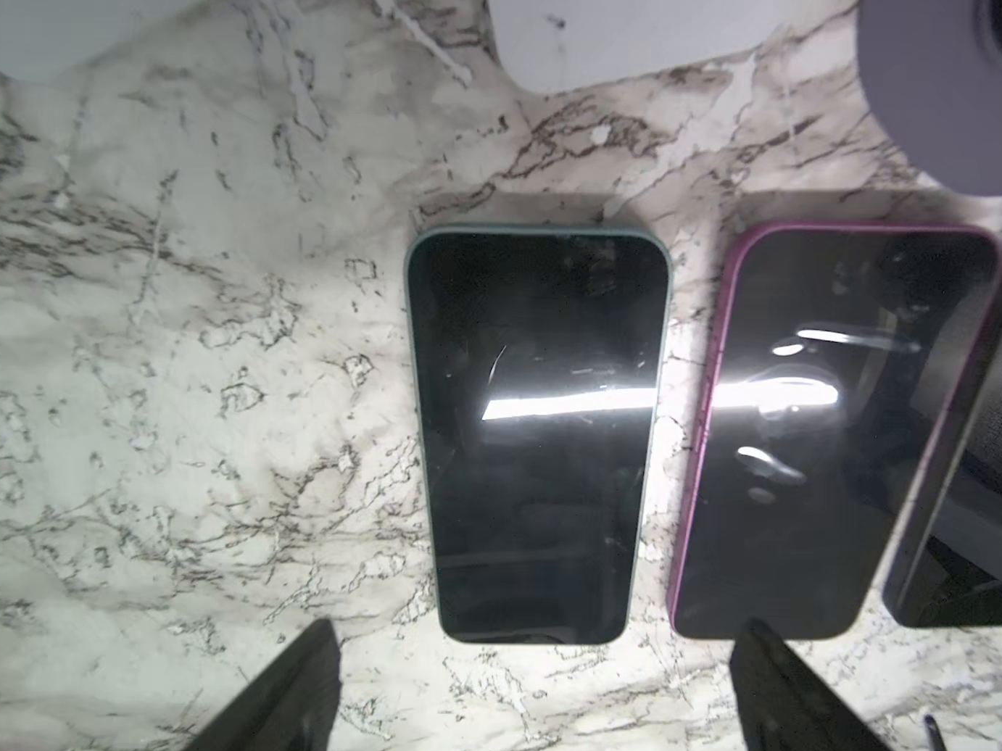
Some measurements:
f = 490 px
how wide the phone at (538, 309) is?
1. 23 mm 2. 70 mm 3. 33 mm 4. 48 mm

2.

